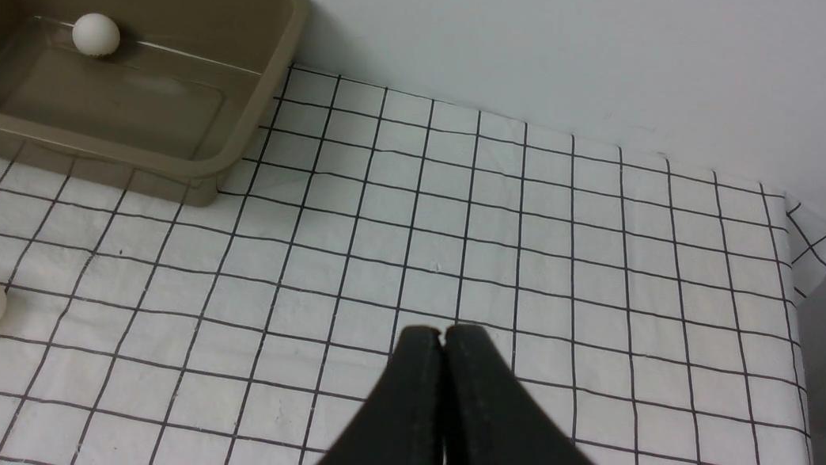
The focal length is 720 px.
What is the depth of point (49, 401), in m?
0.485
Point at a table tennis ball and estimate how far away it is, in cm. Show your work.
Pixel: (94, 32)
Endpoints: (72, 34), (119, 34)
Size in pixels = 119 − 72 = 47 px
Actual size ≈ 4.1 cm
Depth = focal length × actual size / size in pixels = 720 × 4.1 / 47 = 62.8 cm
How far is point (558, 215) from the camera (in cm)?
65.0
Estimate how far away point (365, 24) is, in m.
0.662
